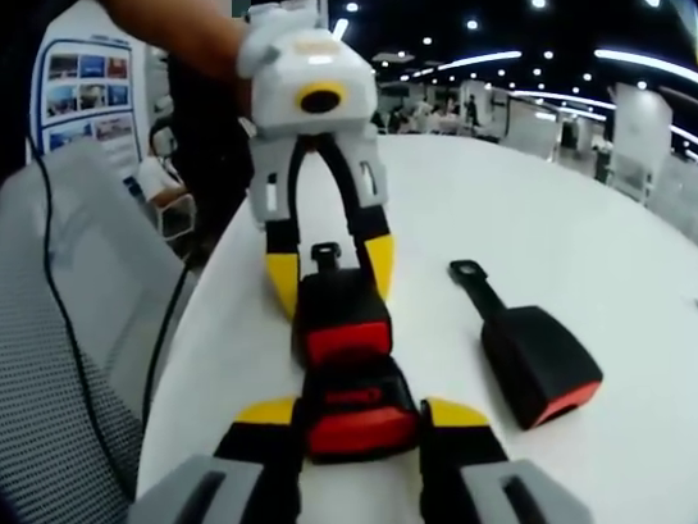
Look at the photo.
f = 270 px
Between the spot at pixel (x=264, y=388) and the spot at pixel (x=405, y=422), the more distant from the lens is the spot at pixel (x=264, y=388).
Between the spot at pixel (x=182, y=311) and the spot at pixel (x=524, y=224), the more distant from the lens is the spot at pixel (x=524, y=224).
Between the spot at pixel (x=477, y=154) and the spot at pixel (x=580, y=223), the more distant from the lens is the spot at pixel (x=477, y=154).
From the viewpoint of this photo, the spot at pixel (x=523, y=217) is 0.333 m away.
